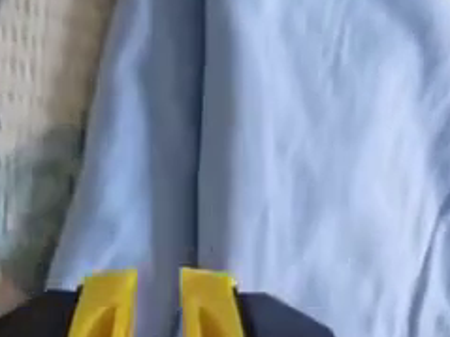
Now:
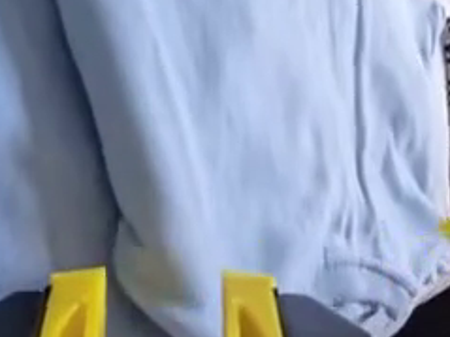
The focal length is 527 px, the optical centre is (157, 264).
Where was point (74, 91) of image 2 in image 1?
[192, 234]
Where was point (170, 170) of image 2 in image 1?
hidden
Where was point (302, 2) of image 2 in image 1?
[405, 170]
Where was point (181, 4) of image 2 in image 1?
[295, 179]
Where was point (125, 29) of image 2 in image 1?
[242, 201]
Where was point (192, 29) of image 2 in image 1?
[297, 200]
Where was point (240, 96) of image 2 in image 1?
[320, 255]
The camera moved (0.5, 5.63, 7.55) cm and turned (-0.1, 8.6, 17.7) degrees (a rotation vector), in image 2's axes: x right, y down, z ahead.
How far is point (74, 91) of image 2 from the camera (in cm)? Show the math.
In image 1: (192, 234)
Lens distortion: too large to triangulate
Estimated depth ~ 21.0 cm
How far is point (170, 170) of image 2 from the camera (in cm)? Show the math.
In image 1: hidden, so can't triangulate
Estimated depth ~ 21.9 cm
